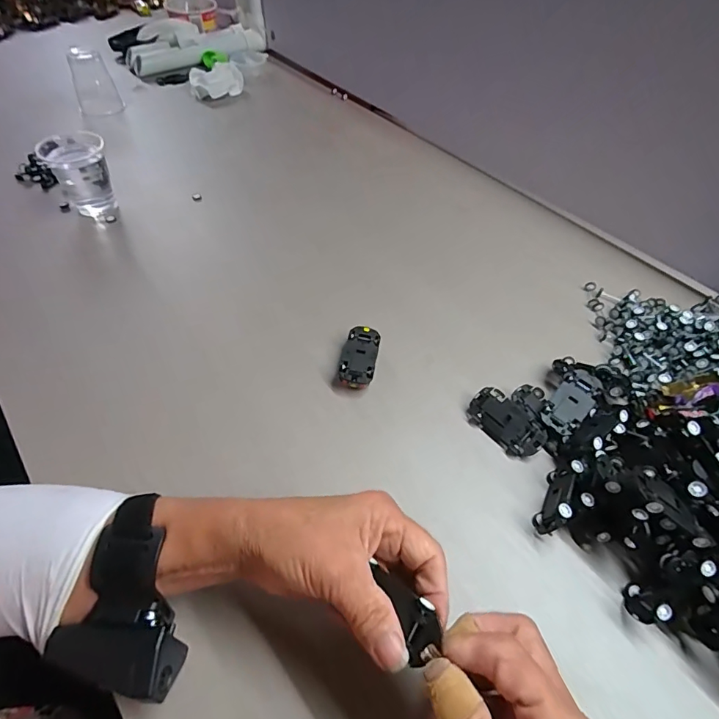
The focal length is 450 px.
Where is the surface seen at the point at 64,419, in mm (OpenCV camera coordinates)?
(-280, 57, 426)

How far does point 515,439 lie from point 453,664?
0.19 metres

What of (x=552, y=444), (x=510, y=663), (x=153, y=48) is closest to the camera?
(x=510, y=663)

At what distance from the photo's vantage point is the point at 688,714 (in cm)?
26.7

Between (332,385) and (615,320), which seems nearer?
(332,385)

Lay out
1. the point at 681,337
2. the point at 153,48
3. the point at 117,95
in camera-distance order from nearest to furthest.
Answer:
the point at 681,337
the point at 117,95
the point at 153,48

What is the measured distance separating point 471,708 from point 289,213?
592mm

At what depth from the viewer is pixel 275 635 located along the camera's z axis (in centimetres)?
28.3

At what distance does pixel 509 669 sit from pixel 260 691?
0.514 ft

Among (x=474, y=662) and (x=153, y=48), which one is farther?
(x=153, y=48)

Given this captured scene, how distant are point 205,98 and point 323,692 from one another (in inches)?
31.21

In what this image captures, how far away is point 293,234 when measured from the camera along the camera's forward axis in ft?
2.08

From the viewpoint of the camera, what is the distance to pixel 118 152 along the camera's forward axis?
0.63 meters

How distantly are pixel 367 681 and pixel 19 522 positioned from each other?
22.7cm

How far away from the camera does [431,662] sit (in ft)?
0.71

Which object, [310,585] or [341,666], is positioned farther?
[341,666]

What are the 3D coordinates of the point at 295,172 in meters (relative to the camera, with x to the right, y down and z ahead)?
(-0.095, -0.277, 0.664)

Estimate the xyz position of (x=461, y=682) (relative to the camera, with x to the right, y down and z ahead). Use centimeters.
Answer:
(4.7, 14.8, 20.5)

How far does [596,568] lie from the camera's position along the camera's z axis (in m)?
0.32

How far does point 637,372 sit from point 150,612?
429mm

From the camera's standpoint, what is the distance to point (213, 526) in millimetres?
249

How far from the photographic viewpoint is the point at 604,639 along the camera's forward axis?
289 mm

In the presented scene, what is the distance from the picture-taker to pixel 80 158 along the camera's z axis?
0.49 metres
